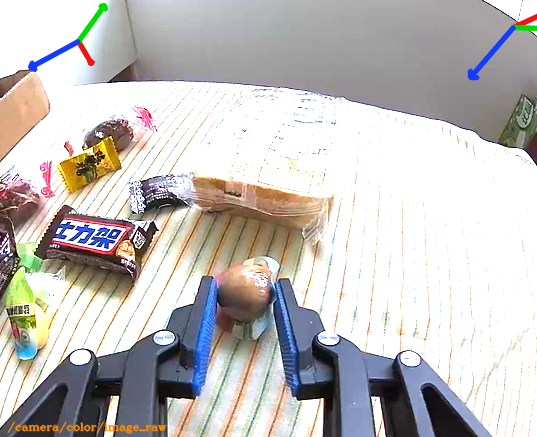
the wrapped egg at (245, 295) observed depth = 11.2 cm
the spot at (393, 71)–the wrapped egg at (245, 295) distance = 66.6 cm
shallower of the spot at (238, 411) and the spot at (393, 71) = The spot at (238, 411)
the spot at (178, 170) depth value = 18.6 cm
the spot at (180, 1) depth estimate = 50.4 cm
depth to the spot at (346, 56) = 55.6 cm
